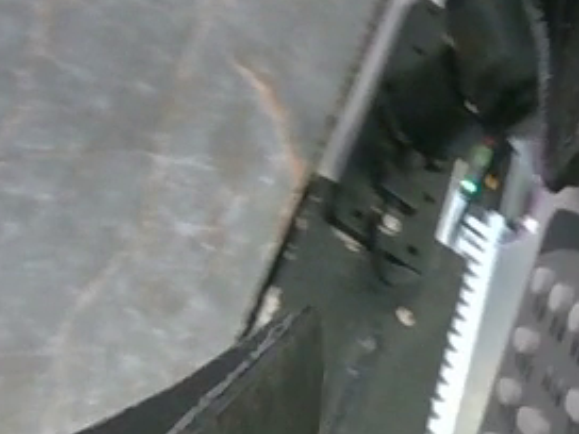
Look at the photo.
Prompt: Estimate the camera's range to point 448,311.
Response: About 0.544 m.

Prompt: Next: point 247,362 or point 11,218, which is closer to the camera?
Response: Point 247,362.

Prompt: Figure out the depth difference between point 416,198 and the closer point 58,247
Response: About 0.111 m.

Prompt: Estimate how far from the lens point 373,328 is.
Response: About 0.512 m.

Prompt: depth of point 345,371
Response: About 0.494 m.

